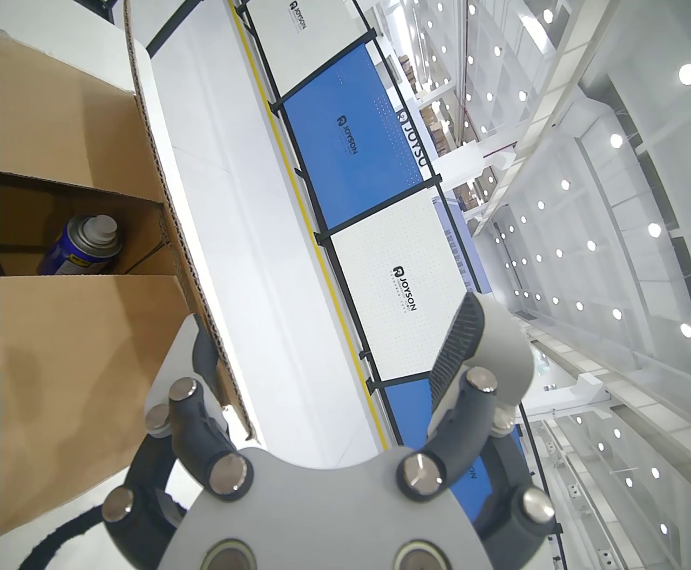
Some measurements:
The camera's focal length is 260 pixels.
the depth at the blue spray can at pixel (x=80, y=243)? 0.2 m
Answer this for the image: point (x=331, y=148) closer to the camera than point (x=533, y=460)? no
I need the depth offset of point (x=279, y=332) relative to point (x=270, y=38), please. -1.0 m
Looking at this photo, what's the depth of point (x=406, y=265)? 2.2 m
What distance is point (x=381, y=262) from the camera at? 2.3 m
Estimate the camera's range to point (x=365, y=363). 2.4 m
